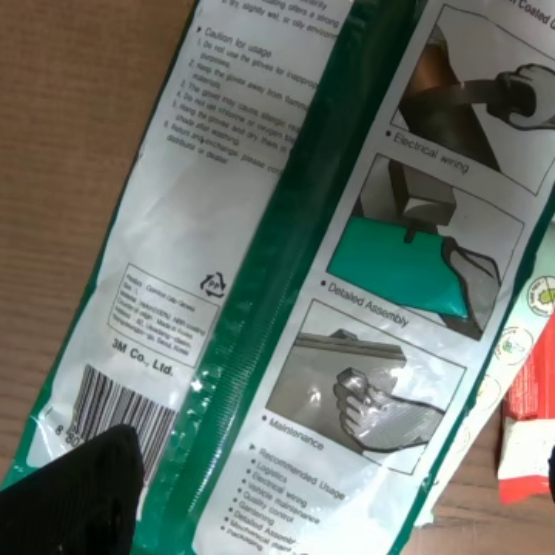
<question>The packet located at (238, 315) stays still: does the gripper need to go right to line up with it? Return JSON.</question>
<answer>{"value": false}</answer>
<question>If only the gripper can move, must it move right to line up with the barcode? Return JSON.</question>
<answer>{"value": false}</answer>
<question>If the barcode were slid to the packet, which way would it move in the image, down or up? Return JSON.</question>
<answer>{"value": "up"}</answer>
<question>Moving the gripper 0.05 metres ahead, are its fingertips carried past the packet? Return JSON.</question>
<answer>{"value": false}</answer>
